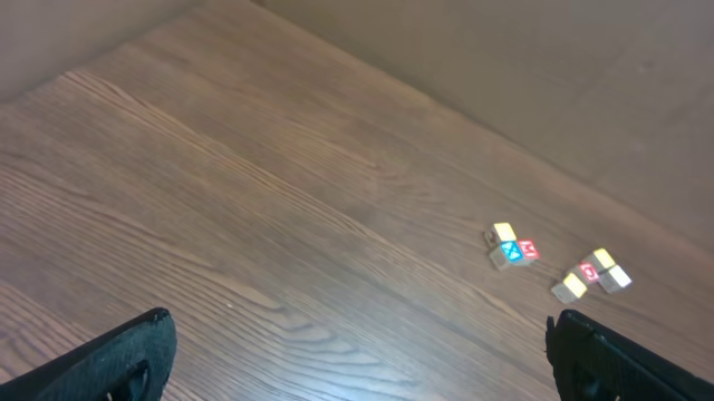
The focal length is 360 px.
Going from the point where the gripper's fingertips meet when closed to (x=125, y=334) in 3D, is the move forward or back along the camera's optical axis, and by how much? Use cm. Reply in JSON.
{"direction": "back", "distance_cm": 1.9}

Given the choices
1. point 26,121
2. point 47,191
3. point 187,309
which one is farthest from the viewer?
point 26,121

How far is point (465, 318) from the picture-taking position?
489 mm

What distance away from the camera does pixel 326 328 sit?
0.428 meters

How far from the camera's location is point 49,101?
491 millimetres

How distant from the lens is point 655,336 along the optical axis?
1.855ft

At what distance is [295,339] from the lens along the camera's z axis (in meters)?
0.412

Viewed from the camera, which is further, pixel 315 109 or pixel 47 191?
pixel 315 109

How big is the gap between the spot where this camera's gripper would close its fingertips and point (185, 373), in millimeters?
349

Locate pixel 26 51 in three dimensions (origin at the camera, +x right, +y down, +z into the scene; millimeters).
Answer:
(-445, -200, 481)

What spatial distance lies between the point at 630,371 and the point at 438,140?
0.641 meters

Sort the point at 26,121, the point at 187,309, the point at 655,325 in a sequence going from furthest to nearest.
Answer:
the point at 655,325 → the point at 26,121 → the point at 187,309

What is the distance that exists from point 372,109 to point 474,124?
225 mm

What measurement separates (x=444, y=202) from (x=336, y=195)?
0.605ft

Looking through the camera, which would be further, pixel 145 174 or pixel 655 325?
pixel 655 325

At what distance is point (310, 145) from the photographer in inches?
23.00

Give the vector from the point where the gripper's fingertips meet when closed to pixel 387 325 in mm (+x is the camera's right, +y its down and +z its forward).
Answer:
(37, 122, 357)

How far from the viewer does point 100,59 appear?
56.0cm

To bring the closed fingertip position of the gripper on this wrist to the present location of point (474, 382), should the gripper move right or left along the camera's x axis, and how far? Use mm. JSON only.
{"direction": "right", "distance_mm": 144}

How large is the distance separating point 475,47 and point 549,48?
124 mm

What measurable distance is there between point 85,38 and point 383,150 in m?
0.493

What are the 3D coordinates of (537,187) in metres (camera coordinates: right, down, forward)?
(0.341, -0.026, 0.690)

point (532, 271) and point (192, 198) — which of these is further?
point (532, 271)

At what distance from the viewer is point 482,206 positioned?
2.027 feet

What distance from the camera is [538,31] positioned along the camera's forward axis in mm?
610

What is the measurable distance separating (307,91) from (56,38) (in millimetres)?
367

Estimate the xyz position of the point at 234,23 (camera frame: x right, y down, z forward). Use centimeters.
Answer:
(-24.3, -34.9, 70.7)
